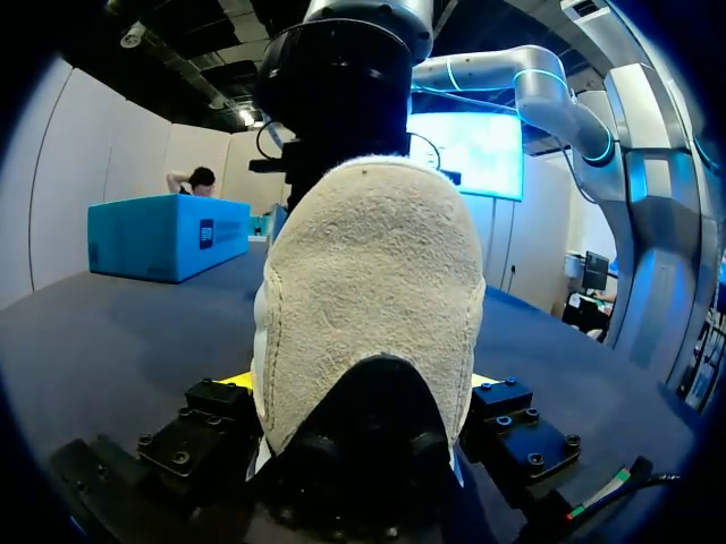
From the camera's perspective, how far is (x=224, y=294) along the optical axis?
294 mm

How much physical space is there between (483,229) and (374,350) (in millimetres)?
2333

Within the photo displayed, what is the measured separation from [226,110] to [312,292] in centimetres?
553.7

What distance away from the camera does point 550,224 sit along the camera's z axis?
2018 millimetres

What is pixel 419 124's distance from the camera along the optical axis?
1.56m

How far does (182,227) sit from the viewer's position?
0.962 ft

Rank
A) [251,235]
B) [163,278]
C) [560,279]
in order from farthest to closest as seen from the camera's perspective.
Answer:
[560,279]
[251,235]
[163,278]

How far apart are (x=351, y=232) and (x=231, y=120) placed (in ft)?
17.85

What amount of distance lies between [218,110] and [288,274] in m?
5.58

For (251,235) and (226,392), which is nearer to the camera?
(226,392)

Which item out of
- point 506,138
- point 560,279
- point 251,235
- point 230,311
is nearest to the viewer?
point 230,311

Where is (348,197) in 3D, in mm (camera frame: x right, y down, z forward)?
(-3, -20, 57)

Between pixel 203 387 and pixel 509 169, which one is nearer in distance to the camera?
pixel 203 387

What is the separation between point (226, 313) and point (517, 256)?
264.2 centimetres

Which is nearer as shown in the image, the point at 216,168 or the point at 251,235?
the point at 251,235

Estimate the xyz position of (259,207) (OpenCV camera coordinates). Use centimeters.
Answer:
(-111.1, -75.9, 237.8)

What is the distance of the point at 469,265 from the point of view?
0.201 feet

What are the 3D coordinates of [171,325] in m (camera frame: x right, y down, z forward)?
(-0.189, 0.048, 0.182)

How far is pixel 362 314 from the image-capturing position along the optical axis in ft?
0.18

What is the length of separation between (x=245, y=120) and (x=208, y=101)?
3.244ft

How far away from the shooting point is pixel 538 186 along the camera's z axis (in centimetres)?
195.1

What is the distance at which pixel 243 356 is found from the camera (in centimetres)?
16.6

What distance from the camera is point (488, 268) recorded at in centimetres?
221.1
